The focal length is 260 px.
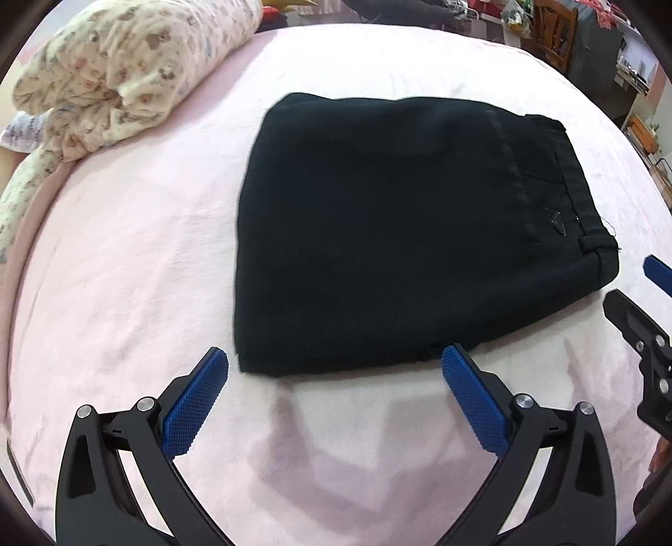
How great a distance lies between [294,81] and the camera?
1.166 ft

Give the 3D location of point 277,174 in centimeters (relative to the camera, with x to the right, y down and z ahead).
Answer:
(-4.5, -7.9, 19.1)

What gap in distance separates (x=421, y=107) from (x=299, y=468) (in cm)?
31.0

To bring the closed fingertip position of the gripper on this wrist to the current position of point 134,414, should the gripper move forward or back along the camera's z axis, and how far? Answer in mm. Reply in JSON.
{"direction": "back", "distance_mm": 74}

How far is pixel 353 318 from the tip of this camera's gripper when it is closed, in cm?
3.0

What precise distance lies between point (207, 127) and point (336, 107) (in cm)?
23.7

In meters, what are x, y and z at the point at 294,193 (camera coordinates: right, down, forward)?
(-0.030, -0.060, 0.184)

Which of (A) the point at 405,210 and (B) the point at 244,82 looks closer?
(A) the point at 405,210

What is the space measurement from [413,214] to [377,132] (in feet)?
0.269

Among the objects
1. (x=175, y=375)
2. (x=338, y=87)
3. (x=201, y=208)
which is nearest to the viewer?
(x=175, y=375)

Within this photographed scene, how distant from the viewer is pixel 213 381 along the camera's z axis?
0.104 meters

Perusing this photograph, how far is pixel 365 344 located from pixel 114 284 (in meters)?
0.269

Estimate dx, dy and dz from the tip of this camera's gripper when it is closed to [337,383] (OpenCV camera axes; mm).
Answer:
(1, 39, 34)

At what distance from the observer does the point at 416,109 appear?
19.6cm

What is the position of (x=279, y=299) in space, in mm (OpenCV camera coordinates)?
(-36, 16, 166)

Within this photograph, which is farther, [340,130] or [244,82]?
[244,82]

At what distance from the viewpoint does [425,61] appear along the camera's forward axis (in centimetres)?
39.1

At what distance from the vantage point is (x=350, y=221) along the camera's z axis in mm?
175

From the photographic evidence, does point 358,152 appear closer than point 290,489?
No

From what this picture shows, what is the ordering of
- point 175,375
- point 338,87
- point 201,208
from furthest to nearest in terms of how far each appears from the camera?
point 338,87
point 201,208
point 175,375

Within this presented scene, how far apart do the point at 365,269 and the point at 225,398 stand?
0.136 m

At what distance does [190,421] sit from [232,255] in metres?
0.161

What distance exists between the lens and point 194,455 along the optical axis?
5.50 inches

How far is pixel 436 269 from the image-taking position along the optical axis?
0.533ft

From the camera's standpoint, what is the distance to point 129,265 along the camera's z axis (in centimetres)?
21.7

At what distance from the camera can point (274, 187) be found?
187 mm

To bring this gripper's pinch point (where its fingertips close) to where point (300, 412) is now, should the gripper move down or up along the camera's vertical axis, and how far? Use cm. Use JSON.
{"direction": "down", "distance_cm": 5.8}
